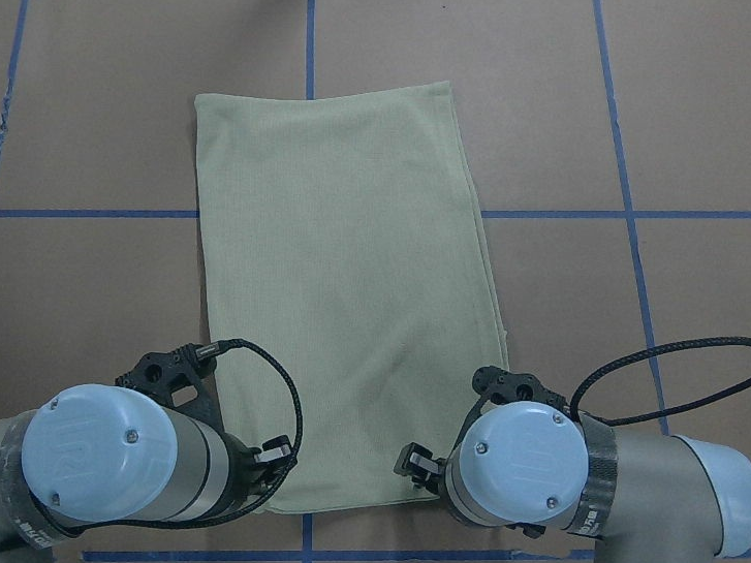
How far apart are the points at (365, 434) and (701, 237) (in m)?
0.49
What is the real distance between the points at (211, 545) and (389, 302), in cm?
33.5
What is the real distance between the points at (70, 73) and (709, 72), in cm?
86.3
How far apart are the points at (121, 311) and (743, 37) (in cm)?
91.2
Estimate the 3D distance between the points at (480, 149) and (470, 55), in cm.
15.2
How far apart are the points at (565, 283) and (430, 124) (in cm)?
26.7
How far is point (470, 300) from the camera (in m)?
0.85
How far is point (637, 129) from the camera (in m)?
0.94
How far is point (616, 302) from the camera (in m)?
0.86
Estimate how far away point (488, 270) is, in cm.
86.6
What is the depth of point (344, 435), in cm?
79.9
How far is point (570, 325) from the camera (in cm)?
85.3
